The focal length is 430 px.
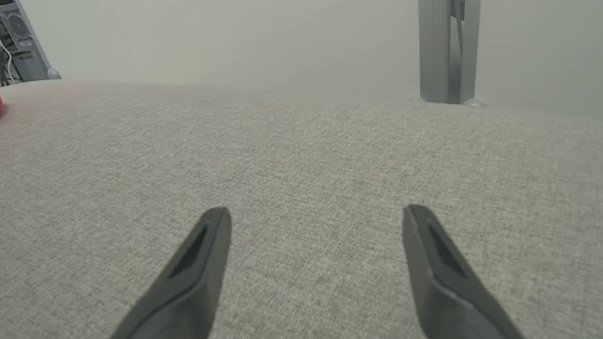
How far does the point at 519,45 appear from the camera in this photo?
1.561 feet

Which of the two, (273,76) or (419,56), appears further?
(273,76)

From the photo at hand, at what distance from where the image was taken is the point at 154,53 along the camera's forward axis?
2.691ft

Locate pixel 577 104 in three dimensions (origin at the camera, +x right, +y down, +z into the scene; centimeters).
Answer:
(31.0, -7.3, 47.1)

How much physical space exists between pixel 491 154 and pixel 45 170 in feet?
0.80

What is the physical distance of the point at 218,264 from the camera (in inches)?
3.58

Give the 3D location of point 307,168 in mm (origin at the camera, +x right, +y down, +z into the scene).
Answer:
(3, 0, 205)

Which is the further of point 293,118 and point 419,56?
point 419,56

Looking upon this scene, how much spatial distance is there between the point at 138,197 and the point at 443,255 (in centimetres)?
16.0

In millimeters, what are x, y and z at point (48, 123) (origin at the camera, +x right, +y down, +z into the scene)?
(-195, -35, 333)

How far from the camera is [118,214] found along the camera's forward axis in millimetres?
194

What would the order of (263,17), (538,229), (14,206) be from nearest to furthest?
(538,229) → (14,206) → (263,17)

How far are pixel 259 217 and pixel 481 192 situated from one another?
3.53 inches

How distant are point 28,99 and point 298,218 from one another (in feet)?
1.21

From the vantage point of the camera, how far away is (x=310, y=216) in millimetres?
169

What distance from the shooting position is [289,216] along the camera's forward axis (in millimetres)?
171

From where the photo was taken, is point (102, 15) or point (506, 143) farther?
point (102, 15)

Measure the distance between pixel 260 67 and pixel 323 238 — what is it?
0.57 m

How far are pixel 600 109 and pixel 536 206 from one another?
39.5 centimetres

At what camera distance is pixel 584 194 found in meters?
0.16

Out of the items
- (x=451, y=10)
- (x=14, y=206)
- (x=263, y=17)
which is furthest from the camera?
(x=263, y=17)

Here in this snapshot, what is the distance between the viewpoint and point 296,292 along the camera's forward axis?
13.5 centimetres

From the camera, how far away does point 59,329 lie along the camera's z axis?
139 millimetres
